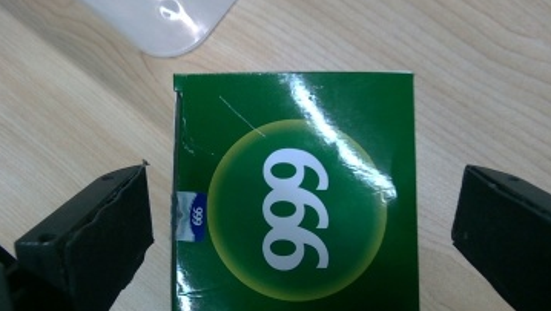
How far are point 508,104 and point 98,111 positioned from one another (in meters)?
0.22

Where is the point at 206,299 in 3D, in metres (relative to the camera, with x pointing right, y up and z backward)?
(-0.020, -0.043, -0.098)

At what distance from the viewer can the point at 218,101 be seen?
0.337 ft

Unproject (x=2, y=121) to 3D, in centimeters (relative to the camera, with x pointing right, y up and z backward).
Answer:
(-15.6, 1.9, -18.7)

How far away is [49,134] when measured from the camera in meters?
0.18

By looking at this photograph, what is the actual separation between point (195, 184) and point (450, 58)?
15.3 centimetres

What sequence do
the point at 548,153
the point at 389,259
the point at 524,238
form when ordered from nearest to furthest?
the point at 524,238, the point at 389,259, the point at 548,153

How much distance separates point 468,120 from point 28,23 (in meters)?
0.25

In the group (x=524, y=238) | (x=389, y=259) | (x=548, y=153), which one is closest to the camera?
(x=524, y=238)

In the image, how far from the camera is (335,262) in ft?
0.32

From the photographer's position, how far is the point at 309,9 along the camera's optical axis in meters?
0.18

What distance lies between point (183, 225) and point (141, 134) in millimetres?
100

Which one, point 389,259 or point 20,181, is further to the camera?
point 20,181

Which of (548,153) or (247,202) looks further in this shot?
(548,153)

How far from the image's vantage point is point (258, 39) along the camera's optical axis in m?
0.18

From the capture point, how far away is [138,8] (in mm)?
189

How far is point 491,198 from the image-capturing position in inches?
3.06

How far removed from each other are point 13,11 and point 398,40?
0.728 feet

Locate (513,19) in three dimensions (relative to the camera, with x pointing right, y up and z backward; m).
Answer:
(0.127, 0.073, -0.178)

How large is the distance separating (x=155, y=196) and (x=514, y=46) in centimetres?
20.8

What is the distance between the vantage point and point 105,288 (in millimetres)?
69

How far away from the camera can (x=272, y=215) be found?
100 millimetres

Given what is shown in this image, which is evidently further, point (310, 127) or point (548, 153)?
point (548, 153)
